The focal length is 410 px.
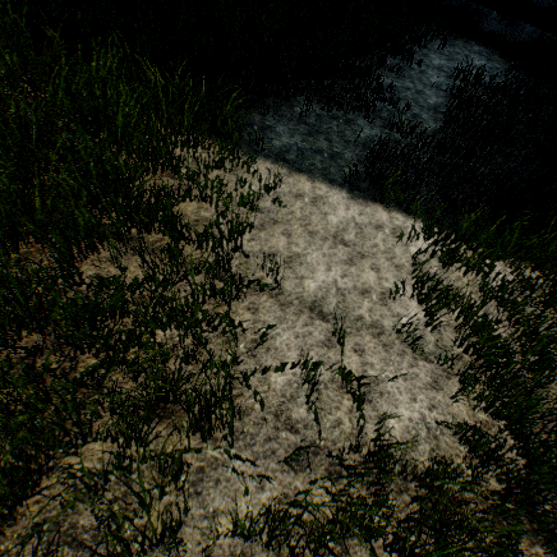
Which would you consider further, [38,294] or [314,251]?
[314,251]

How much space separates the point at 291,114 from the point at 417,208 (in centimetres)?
235

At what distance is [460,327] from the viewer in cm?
384

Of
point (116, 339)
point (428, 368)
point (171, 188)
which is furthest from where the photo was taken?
point (171, 188)

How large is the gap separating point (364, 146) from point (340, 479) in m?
4.27

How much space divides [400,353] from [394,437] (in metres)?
0.74

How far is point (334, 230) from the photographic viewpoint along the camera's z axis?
14.6ft

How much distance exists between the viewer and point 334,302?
12.7 ft

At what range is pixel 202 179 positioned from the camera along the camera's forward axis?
450 cm

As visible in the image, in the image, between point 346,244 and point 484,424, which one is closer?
point 484,424

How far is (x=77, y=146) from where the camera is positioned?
3.89 m

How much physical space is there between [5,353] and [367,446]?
2.66m

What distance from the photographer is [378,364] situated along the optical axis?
11.7 feet

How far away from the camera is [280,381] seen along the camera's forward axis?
3.32 m

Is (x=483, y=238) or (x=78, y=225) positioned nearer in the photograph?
(x=78, y=225)

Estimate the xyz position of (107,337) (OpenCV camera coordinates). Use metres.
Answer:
(-1.14, 0.38, 2.93)

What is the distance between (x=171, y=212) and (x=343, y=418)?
2371 mm

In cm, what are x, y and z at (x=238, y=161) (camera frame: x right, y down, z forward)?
(-46, -140, 477)

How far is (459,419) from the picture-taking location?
3427mm

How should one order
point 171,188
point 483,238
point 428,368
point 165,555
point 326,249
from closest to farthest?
point 165,555, point 428,368, point 171,188, point 326,249, point 483,238

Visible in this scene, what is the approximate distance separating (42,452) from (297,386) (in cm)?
168

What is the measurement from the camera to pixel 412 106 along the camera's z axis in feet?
21.9

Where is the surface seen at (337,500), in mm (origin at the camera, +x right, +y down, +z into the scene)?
(394, 1400, 2766)
